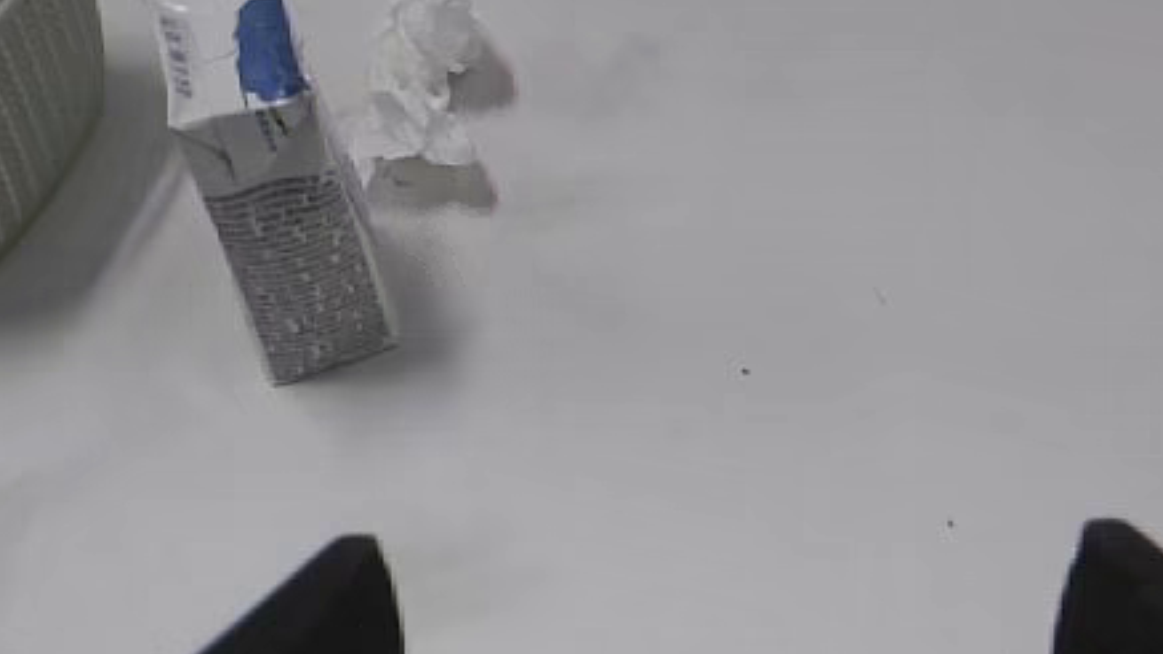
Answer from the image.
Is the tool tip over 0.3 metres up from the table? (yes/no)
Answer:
No.
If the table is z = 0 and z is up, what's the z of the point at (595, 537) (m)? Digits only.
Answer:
0.000
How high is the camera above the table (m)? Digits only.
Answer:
0.311
